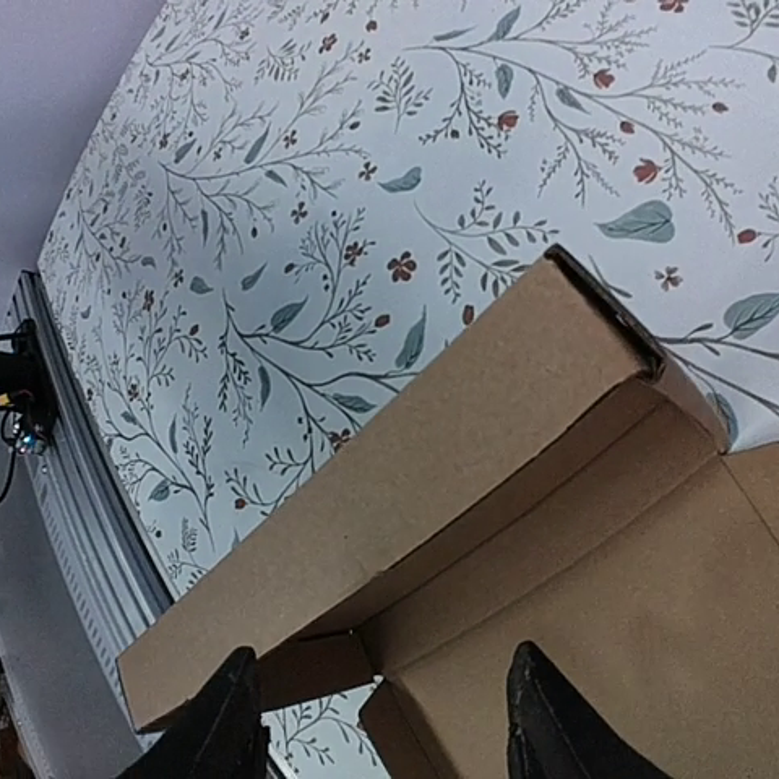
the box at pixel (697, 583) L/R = Right
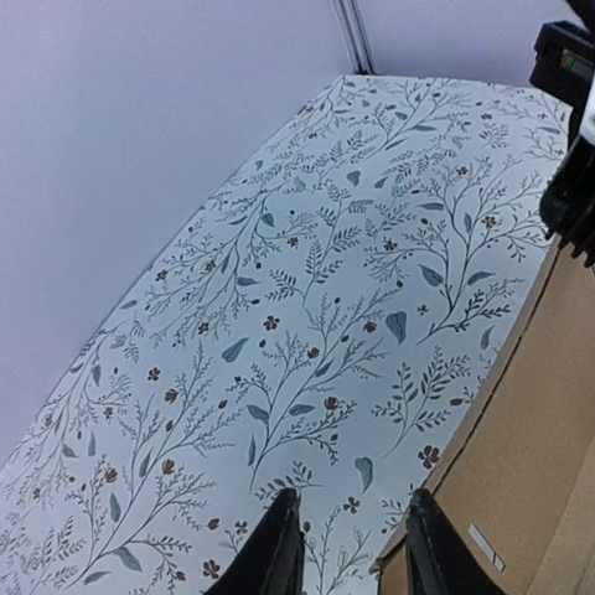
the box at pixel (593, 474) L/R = Right
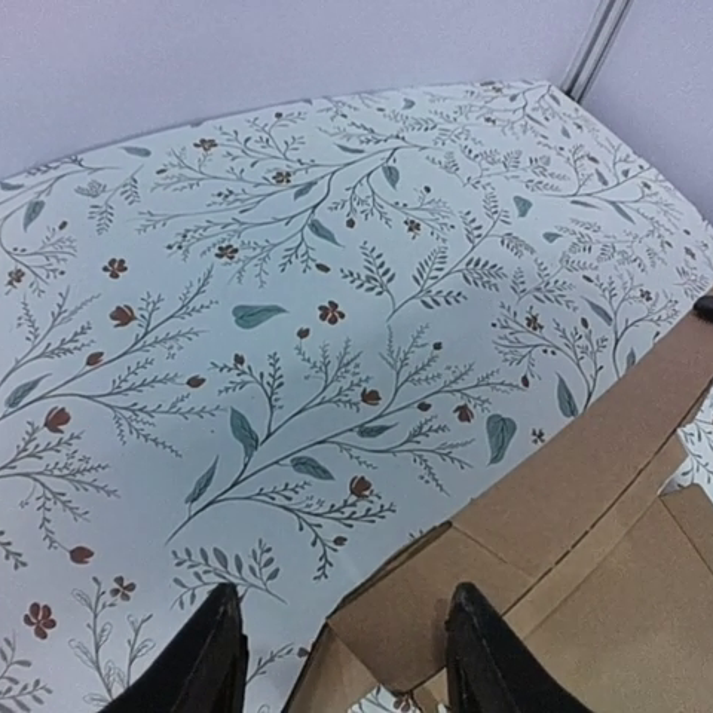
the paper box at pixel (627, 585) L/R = Right
